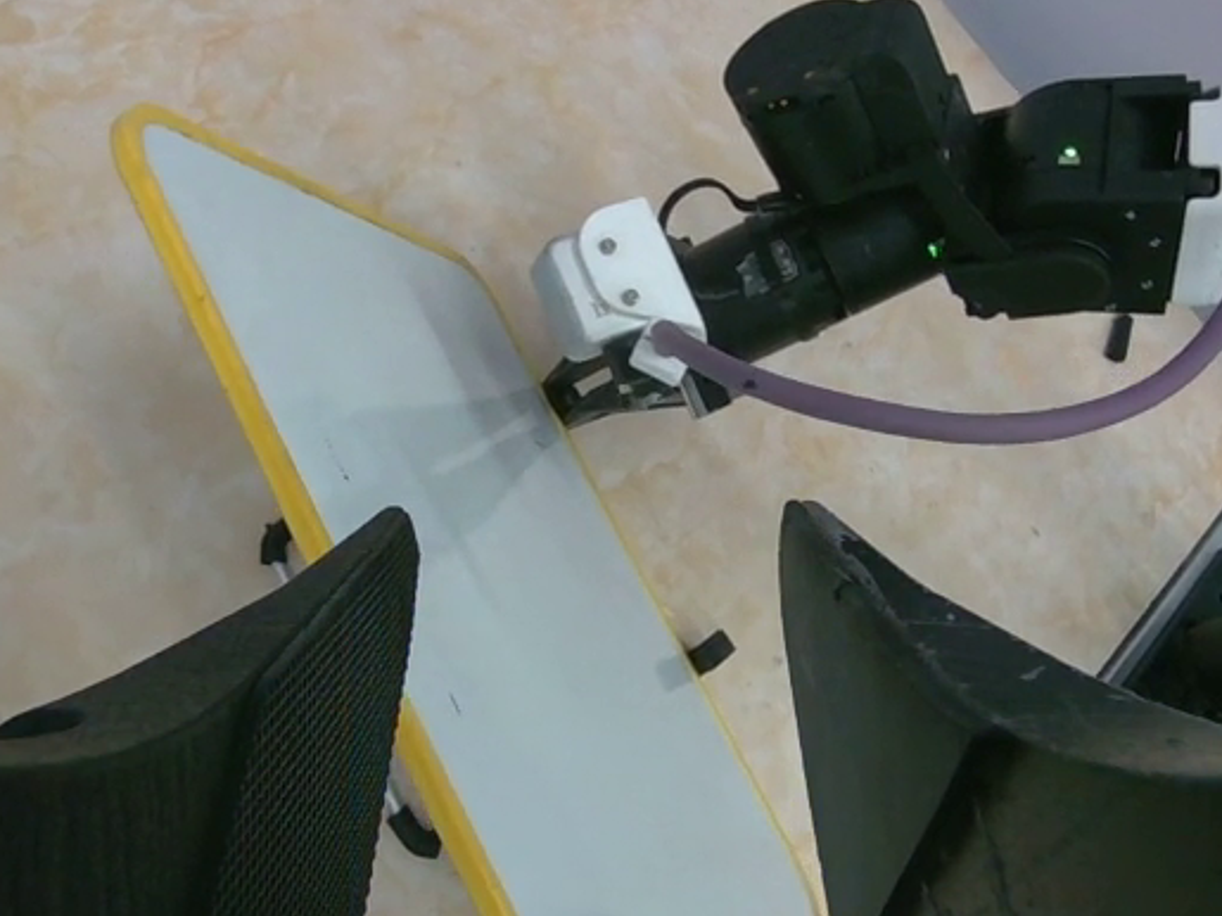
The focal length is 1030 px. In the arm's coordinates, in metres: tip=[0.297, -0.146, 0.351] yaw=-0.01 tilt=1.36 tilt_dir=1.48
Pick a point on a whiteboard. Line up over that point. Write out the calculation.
Whiteboard: pixel (641, 857)
Spot straight below the gripper: (319, 781)
Offset right in the picture ≈ 0.078 m
Offset up in the picture ≈ -0.034 m
Picture right, in the arm's axes = (cos(yaw), sin(yaw)) = (cos(-0.01), sin(-0.01)) = (1.000, -0.010)
Picture up, in the arm's axes = (-sin(yaw), cos(yaw)) = (0.010, 1.000)
Move = offset right × picture right + offset up × picture up = 0.078 × (1.000, -0.010) + (-0.034) × (0.010, 1.000) = (0.078, -0.035) m
Target = tip + move = (0.297, -0.146) + (0.078, -0.035) = (0.375, -0.181) m
Length of the move = √(0.078² + (-0.035)²) = 0.085 m
Already lined up (within 0.02 m)? 0.085 ≥ 0.02, so no
